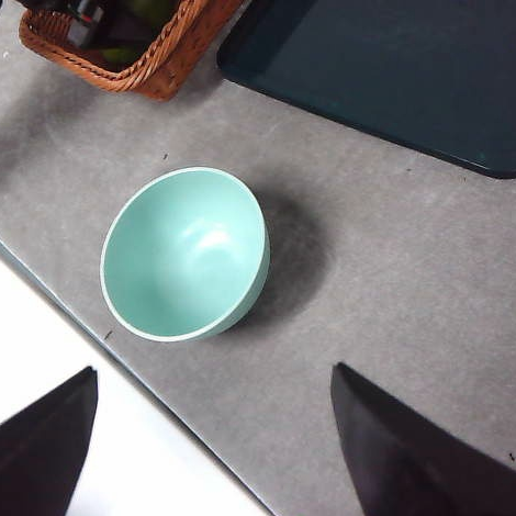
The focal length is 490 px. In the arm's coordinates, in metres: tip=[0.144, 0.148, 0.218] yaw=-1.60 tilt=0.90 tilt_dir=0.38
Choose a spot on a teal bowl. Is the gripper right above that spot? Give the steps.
Teal bowl: pixel (183, 253)
Going straight down, the gripper lands at: (367, 446)
Offset right in the picture ≈ -0.117 m
Offset up in the picture ≈ 0.141 m
Picture right, in the arm's axes = (cos(yaw), sin(yaw)) = (cos(-1.60), sin(-1.60)) = (-0.029, -1.000)
Picture up, in the arm's axes = (-sin(yaw), cos(yaw)) = (1.000, -0.029)
Move = offset right × picture right + offset up × picture up = -0.117 × (-0.029, -1.000) + 0.141 × (1.000, -0.029) = (0.144, 0.113) m
New position = tip + move = (0.144, 0.148) + (0.144, 0.113) = (0.288, 0.261) m
Distance to move = √(0.144² + 0.113²) = 0.183 m
Lined up (within 0.02 m)? 0.183 ≥ 0.02, so no
